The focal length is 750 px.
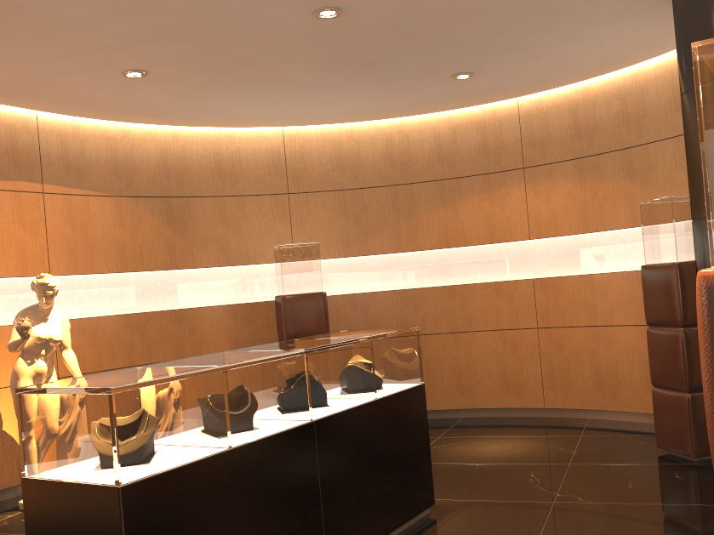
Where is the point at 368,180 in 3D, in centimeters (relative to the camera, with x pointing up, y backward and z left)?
(96, -834, -13)

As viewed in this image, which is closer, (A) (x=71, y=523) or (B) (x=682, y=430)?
(A) (x=71, y=523)

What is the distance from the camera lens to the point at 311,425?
387 cm

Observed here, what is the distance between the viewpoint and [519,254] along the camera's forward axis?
7.85 meters

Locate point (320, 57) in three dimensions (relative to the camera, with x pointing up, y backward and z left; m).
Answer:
(1.62, -5.86, 0.28)

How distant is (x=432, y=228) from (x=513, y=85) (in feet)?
5.86

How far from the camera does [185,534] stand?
309 cm

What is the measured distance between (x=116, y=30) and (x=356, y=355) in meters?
2.64

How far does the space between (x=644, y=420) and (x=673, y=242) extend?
2.22 meters

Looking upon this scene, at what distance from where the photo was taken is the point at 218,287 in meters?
7.97

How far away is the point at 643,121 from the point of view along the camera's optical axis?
6875 mm

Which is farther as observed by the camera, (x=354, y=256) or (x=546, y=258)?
(x=354, y=256)

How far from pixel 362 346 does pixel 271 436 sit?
0.95 metres

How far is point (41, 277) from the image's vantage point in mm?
5929

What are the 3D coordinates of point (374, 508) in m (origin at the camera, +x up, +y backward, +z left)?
(-1.38, -4.31, -0.10)

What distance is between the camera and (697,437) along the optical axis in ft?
18.1

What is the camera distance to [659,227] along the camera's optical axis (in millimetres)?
5768

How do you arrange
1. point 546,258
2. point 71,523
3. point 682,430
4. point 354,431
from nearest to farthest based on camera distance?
point 71,523 < point 354,431 < point 682,430 < point 546,258

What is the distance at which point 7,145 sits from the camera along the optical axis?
6577 millimetres

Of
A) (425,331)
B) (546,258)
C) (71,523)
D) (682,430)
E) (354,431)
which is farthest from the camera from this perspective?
(425,331)

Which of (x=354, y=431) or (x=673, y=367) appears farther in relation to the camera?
(x=673, y=367)

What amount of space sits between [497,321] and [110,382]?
18.1 feet

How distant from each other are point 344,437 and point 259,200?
14.8ft
